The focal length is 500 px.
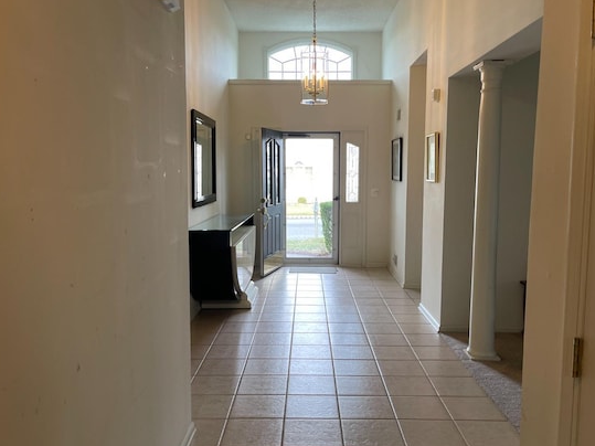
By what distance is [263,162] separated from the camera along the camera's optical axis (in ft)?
21.4

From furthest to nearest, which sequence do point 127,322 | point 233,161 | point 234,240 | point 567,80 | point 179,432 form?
point 233,161, point 234,240, point 179,432, point 127,322, point 567,80

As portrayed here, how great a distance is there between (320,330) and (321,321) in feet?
0.87

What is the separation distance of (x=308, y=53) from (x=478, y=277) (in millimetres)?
5401

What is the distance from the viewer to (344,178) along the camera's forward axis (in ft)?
24.1

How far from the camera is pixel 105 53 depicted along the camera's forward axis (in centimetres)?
154

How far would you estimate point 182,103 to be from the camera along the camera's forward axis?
2438 mm

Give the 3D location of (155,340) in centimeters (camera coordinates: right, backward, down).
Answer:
(-57, -203, 48)

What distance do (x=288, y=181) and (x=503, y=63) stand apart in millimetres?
4511

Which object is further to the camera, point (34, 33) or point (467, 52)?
point (467, 52)

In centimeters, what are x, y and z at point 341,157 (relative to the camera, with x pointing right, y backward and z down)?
(64, -725, -95)

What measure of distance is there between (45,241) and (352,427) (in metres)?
2.06

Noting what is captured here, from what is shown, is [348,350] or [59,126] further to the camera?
[348,350]

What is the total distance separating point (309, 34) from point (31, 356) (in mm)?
7486

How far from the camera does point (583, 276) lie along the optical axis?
1.26 meters

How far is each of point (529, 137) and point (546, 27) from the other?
280 centimetres

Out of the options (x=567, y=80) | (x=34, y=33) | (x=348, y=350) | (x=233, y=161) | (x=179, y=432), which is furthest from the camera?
(x=233, y=161)

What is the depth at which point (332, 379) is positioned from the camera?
3.33 metres

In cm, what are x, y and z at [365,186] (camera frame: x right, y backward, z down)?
(98, -716, -53)

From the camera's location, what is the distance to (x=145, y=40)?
6.24 ft

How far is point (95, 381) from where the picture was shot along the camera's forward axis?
1466 millimetres

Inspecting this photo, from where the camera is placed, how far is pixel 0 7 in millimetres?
1016

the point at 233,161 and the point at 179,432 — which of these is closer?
the point at 179,432
